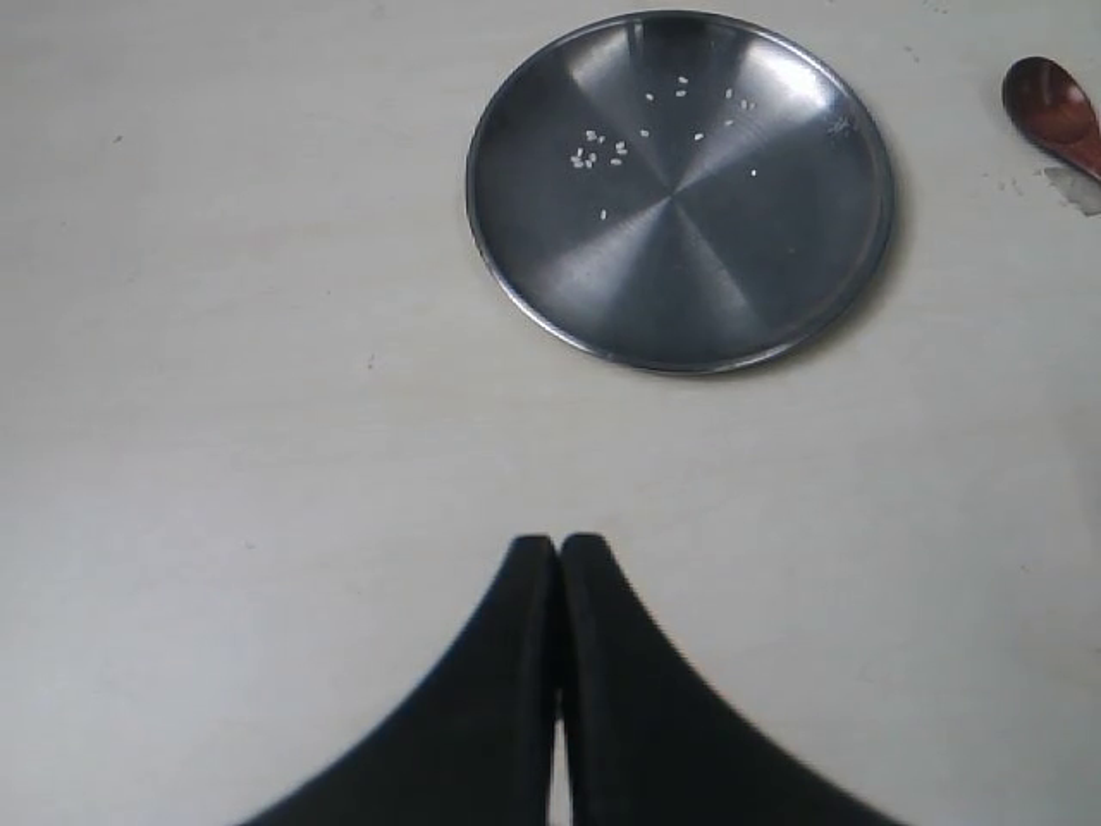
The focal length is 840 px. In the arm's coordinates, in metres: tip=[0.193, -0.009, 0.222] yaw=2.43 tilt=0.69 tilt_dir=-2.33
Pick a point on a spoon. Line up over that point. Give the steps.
Spoon: at (1045, 102)
Where the gripper would land: (528, 641)
Error right in the image ≈ 0.257 m
Error up in the image ≈ 0.261 m
Image right, in the arm's axes = (cos(yaw), sin(yaw)) = (cos(2.43), sin(2.43)) = (-0.757, 0.653)
Image up, in the arm's axes = (-sin(yaw), cos(yaw)) = (-0.653, -0.757)
Move = error right * image right + error up * image up = 0.257 * (-0.757, 0.653) + 0.261 * (-0.653, -0.757) = (-0.365, -0.030) m
New position = tip + move = (0.193, -0.009) + (-0.365, -0.030) = (-0.172, -0.039) m
Distance to move = sqrt((-0.365)^2 + (-0.030)^2) = 0.366 m
Lined up before moving (within 0.02 m)? 0.366 >= 0.02, so no
